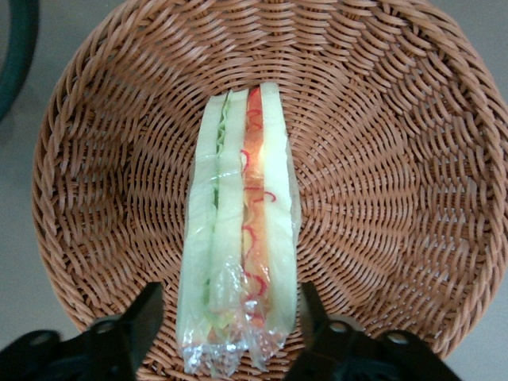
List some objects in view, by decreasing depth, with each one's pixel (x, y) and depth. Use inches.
1. dark green round object: [24, 14]; 8.6 in
2. brown wicker basket: [398, 129]; 8.6 in
3. wrapped sandwich: [237, 290]; 4.8 in

